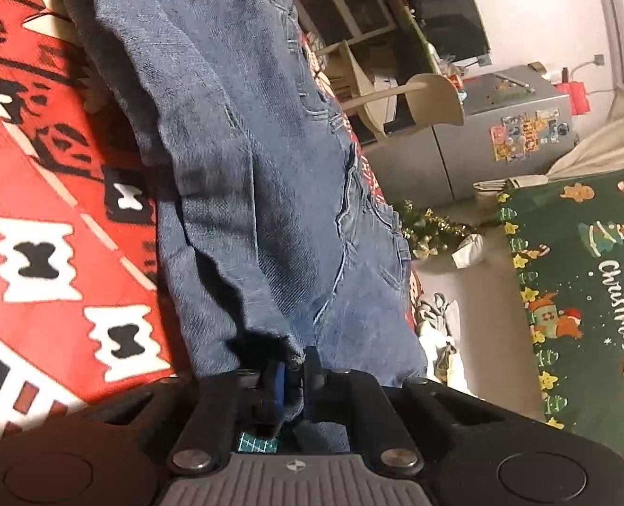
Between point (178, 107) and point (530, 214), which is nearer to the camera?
point (178, 107)

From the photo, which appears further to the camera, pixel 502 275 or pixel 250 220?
pixel 502 275

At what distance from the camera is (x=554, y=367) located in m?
0.991

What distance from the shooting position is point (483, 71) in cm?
183.9

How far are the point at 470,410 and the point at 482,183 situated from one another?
181.5 cm

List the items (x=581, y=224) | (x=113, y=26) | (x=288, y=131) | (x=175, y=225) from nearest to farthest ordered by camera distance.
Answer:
(x=113, y=26) → (x=175, y=225) → (x=288, y=131) → (x=581, y=224)

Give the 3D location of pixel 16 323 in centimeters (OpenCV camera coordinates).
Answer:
(-8.7, 1.9, 7.5)

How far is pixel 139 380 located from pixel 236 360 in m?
0.042

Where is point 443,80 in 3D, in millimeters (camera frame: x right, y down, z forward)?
(426, -560, 983)

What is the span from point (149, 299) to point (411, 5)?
213.2cm

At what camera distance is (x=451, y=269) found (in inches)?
67.48

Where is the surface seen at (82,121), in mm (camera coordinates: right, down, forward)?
(-91, -55, 112)

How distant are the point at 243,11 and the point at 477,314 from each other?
1.561 m

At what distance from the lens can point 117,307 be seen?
0.113 m

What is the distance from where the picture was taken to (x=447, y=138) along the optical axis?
1662 mm

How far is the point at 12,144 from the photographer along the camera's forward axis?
0.082 m

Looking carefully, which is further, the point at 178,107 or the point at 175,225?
the point at 175,225

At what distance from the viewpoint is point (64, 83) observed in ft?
0.342

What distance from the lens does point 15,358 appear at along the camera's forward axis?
0.072m

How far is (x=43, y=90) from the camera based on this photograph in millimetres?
94

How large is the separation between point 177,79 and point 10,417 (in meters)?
0.130

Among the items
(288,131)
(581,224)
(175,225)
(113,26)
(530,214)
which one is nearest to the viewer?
(113,26)
